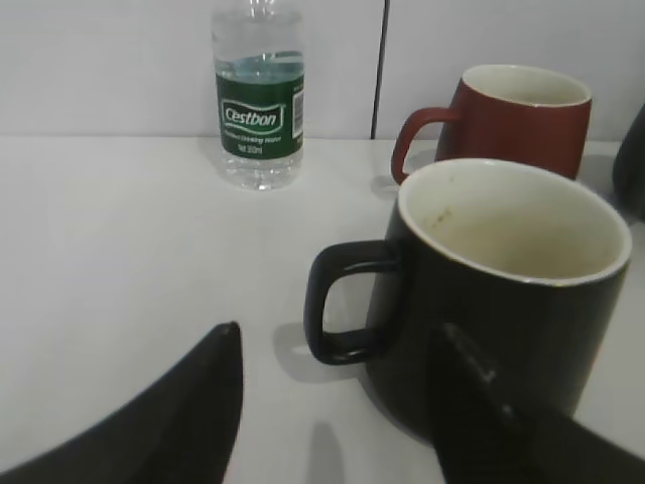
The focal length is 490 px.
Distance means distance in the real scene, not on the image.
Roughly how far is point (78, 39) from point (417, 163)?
0.277 metres

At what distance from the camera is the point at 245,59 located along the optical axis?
1.012 feet

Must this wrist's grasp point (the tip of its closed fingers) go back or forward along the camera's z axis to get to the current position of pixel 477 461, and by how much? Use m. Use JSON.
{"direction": "back", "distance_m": 0.035}

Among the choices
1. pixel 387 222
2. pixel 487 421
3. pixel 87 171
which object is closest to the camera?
pixel 487 421

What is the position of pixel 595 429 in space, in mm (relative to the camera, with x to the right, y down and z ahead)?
(111, 83, 203)

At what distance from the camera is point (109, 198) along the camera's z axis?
0.338 meters

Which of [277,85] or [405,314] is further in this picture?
[277,85]

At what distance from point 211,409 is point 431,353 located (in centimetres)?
4.9

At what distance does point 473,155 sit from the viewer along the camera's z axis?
1.024 ft

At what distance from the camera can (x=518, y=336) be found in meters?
0.159

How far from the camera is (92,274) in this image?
0.891ft

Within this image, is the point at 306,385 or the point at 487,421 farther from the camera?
the point at 306,385

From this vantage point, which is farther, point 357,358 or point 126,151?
point 126,151

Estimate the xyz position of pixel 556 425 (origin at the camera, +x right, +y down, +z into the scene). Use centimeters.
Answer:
(3.5, 3.0, 7.5)

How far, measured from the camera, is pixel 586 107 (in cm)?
29.2

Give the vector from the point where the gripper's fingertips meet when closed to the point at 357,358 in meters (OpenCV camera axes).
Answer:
(0.011, 0.022, 0.078)

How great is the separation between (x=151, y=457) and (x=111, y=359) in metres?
0.176

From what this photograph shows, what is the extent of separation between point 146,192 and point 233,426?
266 millimetres

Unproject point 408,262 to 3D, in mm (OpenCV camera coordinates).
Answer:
(30, 13, 174)

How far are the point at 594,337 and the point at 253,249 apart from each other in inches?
7.31

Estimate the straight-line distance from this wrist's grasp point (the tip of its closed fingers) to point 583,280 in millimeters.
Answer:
85

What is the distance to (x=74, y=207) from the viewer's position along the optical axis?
327 mm

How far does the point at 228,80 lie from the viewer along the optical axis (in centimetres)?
31.5

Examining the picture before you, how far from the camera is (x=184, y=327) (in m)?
0.242

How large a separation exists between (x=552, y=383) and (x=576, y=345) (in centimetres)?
1.7

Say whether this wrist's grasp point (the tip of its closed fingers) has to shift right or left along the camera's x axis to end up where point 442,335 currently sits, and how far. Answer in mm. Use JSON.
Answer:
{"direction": "right", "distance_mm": 24}

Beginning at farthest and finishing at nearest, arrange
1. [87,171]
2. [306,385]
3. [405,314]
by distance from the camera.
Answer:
1. [87,171]
2. [306,385]
3. [405,314]
